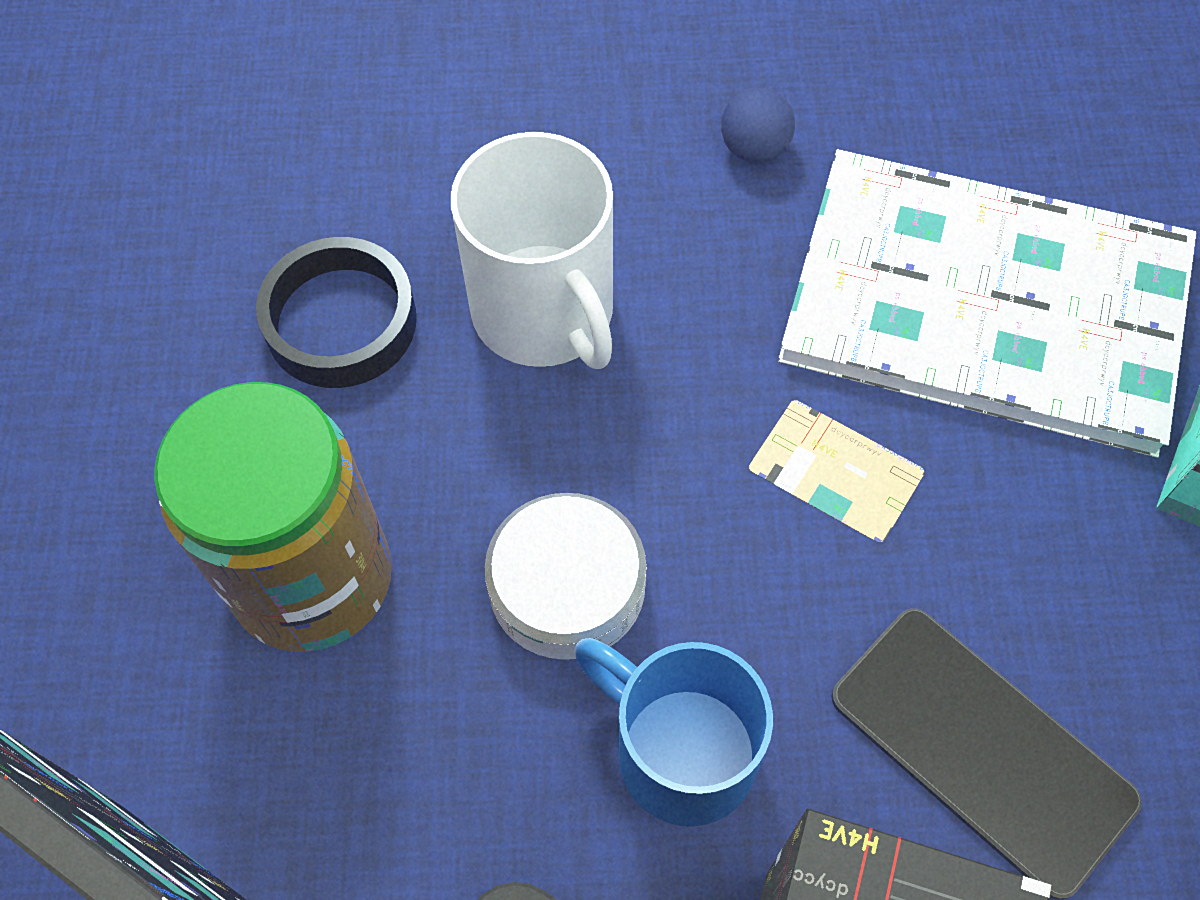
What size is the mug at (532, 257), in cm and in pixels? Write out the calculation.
Real size ≈ 13.4 cm
Edges: (532, 132), (532, 365)
Apparent size = 365 - 132 = 233 px
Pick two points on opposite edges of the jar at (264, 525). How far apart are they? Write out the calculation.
Real size ≈ 8.7 cm
Edges: (202, 573), (353, 458)
Apparent size = √((353 - 202)² + (573 - 458)²) = 190 px
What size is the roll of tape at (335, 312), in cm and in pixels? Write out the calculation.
Real size ≈ 9.0 cm
Edges: (262, 333), (411, 292)
Apparent size = √((411 - 262)² + (333 - 292)²) = 155 px
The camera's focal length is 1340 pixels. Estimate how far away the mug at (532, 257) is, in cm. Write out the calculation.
Depth = focal length × real size / apparent size = 1340 × 13.4 / 233 = 77.1 cm
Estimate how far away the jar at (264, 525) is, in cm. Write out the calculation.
Depth = focal length × real size / apparent size = 1340 × 8.7 / 190 = 61.4 cm
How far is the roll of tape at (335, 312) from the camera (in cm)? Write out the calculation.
Depth = focal length × real size / apparent size = 1340 × 9.0 / 155 = 77.8 cm
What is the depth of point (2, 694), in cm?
70.7
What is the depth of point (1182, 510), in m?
0.74
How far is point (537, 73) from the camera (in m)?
0.89
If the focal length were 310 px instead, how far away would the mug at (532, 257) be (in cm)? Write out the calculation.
Depth = focal length × real size / apparent size = 310 × 13.4 / 233 = 17.8 cm
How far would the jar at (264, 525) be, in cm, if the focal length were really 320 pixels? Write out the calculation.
Depth = focal length × real size / apparent size = 320 × 8.7 / 190 = 14.7 cm
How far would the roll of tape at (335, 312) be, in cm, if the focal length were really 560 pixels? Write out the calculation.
Depth = focal length × real size / apparent size = 560 × 9.0 / 155 = 32.5 cm
